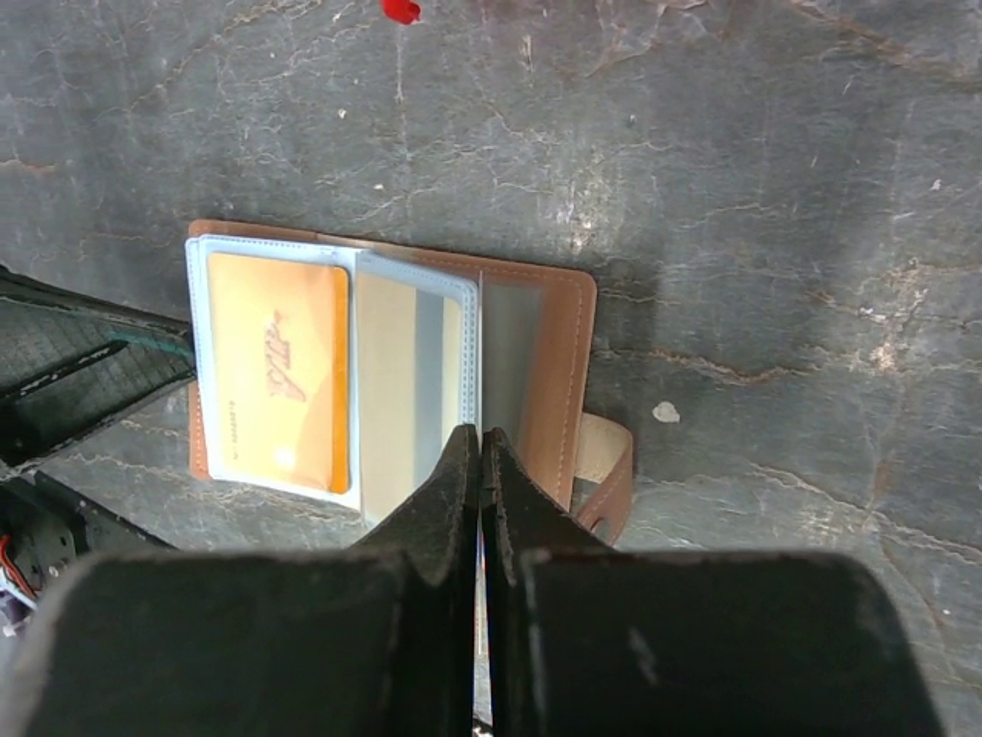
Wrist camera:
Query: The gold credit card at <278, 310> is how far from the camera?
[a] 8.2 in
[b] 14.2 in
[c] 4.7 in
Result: [a] 8.2 in
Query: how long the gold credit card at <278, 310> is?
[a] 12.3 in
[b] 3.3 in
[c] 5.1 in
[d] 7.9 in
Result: [b] 3.3 in
